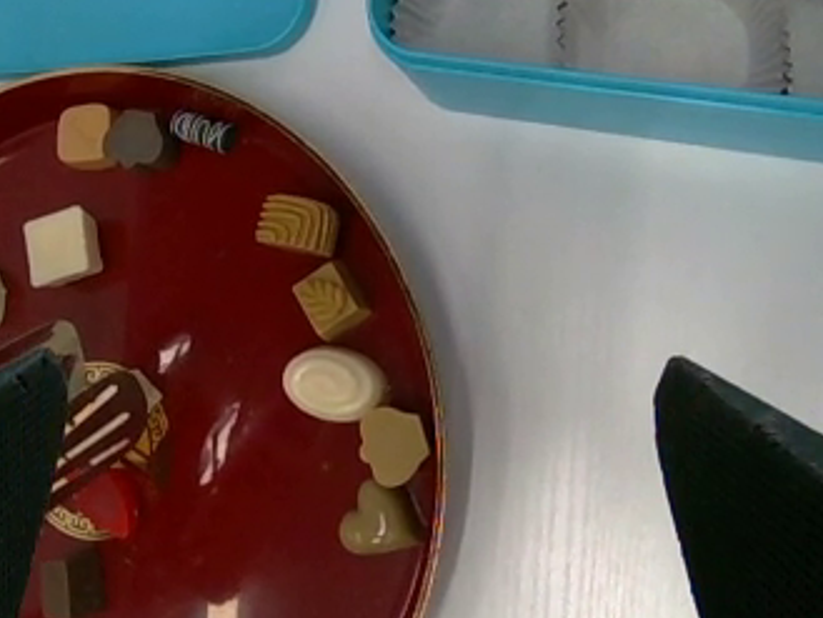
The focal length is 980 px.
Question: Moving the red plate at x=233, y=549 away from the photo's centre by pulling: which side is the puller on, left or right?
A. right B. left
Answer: B

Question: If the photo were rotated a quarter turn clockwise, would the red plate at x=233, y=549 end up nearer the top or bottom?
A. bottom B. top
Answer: B

